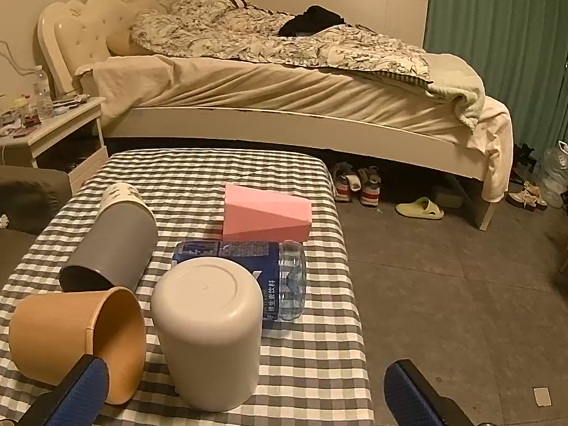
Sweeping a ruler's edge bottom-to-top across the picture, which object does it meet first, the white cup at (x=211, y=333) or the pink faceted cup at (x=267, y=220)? The white cup
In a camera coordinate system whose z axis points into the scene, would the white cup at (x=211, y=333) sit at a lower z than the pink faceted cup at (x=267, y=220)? Yes
